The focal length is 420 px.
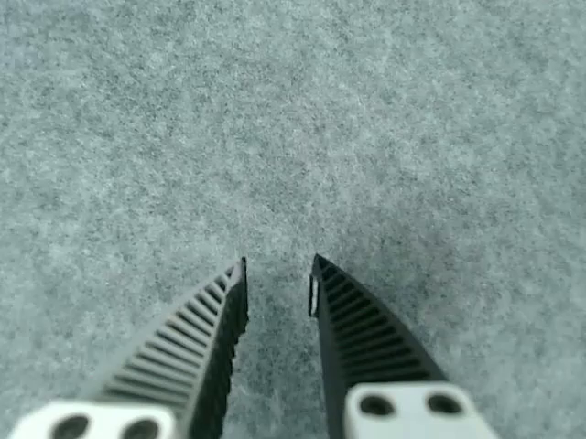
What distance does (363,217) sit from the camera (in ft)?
0.525

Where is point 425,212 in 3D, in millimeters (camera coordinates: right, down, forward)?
(54, -1, 163)

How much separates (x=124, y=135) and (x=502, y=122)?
0.148 metres

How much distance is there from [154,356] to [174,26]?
0.407 feet

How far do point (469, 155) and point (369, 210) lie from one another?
0.047 metres

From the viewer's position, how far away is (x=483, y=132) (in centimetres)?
16.8

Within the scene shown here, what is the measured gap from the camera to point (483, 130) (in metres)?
0.168

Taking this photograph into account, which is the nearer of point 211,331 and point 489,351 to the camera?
point 211,331

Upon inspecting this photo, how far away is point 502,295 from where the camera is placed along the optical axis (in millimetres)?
167

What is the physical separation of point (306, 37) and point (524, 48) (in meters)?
0.091

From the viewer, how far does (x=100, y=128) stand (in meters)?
0.152

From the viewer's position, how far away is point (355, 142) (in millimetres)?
161

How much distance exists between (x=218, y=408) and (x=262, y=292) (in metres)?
0.064

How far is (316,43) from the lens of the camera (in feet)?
0.530

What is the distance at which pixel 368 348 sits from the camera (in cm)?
9.0

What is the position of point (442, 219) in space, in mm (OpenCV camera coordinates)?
(61, 2, 164)

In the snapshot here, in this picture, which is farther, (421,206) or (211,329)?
(421,206)

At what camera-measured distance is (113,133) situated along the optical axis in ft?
0.503

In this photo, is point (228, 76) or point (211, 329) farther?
point (228, 76)

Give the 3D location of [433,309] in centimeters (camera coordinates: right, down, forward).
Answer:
(5.7, 3.7, 16.3)
